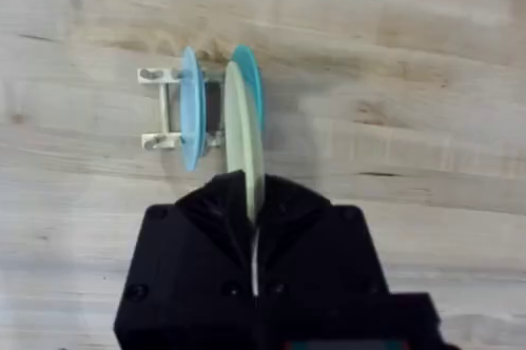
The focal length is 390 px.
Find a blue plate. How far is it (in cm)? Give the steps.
Location: (193, 88)
Edge pixels: (193, 51), (193, 169)
Size in the image = 169 - 51 = 118 px
Actual size: about 10.4 cm
Distance = focal length * actual size / size in the image = 390 * 10.4 / 118 = 34.4 cm
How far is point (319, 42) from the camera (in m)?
0.435
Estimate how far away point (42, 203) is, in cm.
41.6
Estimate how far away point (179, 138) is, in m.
0.413
